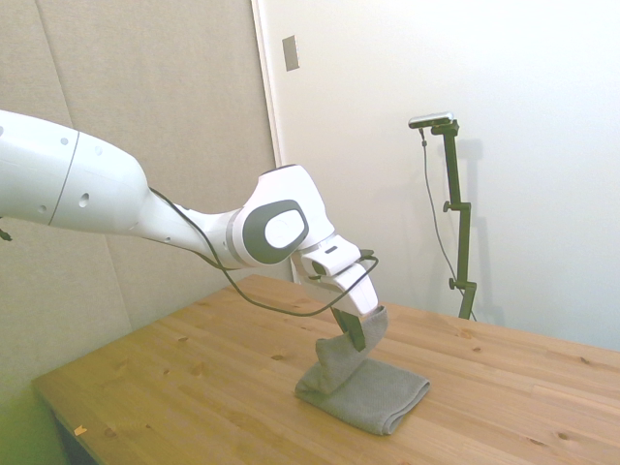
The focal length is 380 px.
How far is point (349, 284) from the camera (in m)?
0.57
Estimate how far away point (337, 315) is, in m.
0.68
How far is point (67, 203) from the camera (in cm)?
39.2
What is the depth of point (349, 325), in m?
0.66
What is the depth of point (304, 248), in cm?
60.8
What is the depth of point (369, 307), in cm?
57.8
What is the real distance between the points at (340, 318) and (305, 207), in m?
0.22
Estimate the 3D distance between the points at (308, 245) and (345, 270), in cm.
7.1
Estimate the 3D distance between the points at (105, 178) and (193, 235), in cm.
20.0
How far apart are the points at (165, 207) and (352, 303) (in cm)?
31.2
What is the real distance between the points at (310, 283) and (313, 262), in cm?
11.6
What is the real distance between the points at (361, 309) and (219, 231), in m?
0.24
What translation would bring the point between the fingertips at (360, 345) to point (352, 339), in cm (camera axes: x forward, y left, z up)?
-1.0, 1.7, 1.3
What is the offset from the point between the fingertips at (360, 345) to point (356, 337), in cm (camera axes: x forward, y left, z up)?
-1.7, 0.9, 1.9
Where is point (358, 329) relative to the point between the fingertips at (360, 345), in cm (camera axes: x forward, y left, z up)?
-1.8, 0.6, 3.2
